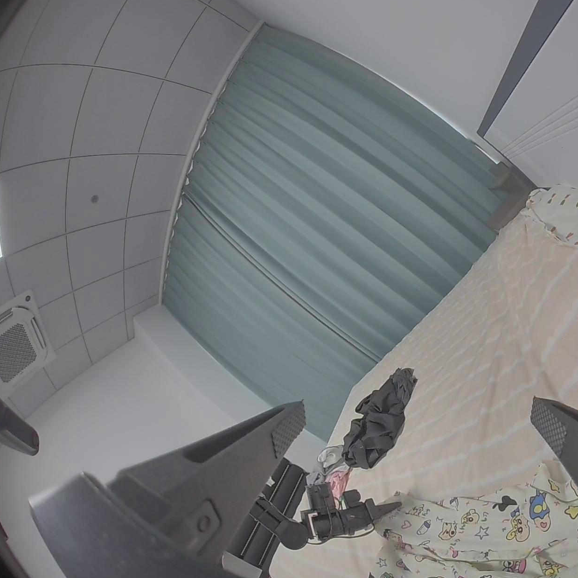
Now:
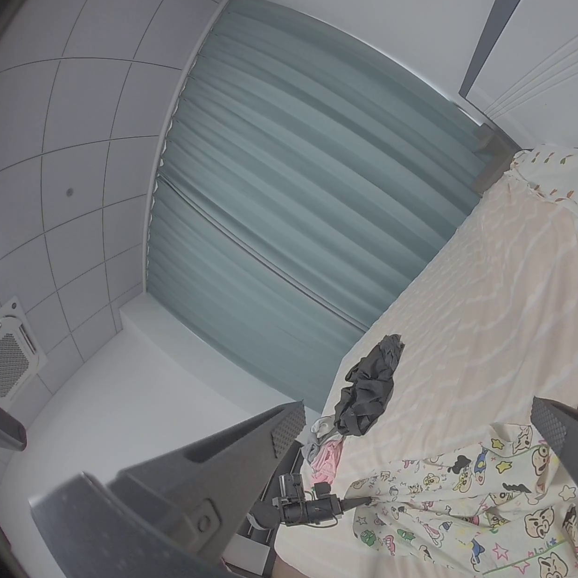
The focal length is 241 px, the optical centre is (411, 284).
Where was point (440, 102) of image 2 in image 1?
[459, 140]
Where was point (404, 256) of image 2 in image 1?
[420, 290]
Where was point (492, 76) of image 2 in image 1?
[510, 119]
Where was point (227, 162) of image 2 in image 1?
[252, 187]
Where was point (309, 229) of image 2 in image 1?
[327, 258]
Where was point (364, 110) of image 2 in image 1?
[385, 146]
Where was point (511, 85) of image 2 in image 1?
[528, 127]
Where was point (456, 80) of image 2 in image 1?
[475, 120]
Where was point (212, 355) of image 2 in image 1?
[221, 373]
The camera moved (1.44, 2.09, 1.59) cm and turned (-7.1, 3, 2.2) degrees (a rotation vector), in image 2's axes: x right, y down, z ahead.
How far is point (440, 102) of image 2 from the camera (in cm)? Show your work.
Same point in image 1: (459, 140)
Lens distortion: too large to triangulate
Estimated depth ≈ 128.5 cm
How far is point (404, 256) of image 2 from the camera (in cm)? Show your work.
Same point in image 1: (420, 290)
Lens distortion: small
Without the rotation = (420, 290) rotated by (7.1, -3, -2.2) degrees = (407, 260)
Parallax in y = 260 - 256 = 4 px, too small to triangulate
Estimated depth ≈ 172.1 cm
